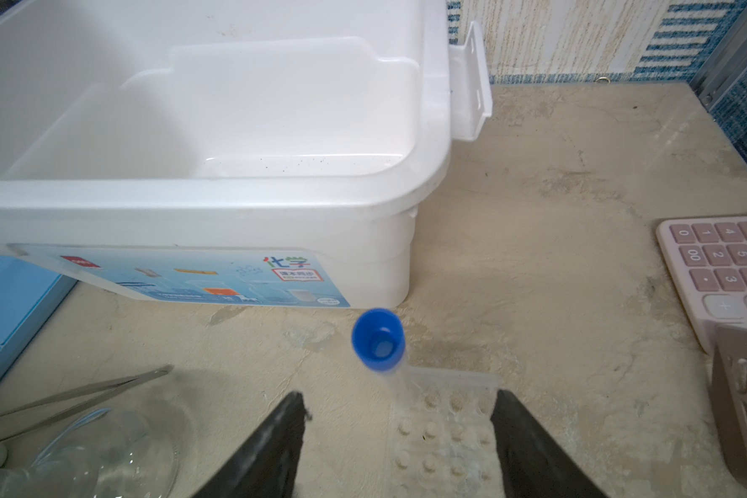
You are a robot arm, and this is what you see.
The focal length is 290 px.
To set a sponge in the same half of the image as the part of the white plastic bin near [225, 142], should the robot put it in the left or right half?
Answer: left
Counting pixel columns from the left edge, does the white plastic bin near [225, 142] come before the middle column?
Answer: yes
